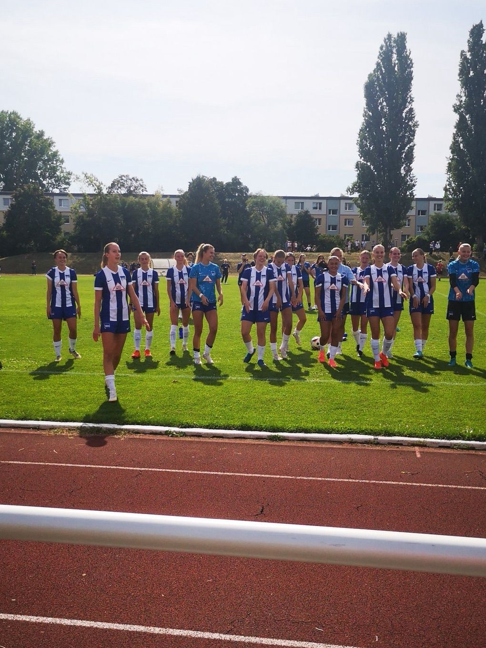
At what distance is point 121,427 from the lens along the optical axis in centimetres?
930

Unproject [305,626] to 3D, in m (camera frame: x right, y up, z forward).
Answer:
(0.42, -2.06, 4.31)

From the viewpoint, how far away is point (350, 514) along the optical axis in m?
6.22

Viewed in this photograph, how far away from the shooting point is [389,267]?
13.5 metres

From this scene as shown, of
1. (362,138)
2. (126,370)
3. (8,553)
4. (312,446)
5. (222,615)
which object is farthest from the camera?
(362,138)

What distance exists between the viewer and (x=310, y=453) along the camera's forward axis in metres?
8.28

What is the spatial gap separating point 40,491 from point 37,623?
2.55 meters

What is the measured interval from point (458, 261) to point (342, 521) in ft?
28.8

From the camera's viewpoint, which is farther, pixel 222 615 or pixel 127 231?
pixel 127 231

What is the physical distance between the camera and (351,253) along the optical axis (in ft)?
230

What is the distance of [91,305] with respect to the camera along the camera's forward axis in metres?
28.3

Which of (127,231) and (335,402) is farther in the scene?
(127,231)

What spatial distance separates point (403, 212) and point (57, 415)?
6137 centimetres

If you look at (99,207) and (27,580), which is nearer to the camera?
(27,580)

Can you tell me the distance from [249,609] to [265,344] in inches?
461

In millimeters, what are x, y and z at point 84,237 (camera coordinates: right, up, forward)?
(-17884, 9734, 72615)

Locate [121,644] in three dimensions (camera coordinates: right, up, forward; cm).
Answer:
(-79, -209, 410)

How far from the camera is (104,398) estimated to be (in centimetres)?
1110

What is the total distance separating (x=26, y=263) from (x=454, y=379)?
62.3 metres

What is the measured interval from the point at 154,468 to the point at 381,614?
3704 millimetres

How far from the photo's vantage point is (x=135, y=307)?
10987mm

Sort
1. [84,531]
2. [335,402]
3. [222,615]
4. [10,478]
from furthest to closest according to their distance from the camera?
[335,402], [10,478], [222,615], [84,531]

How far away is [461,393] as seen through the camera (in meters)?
11.6
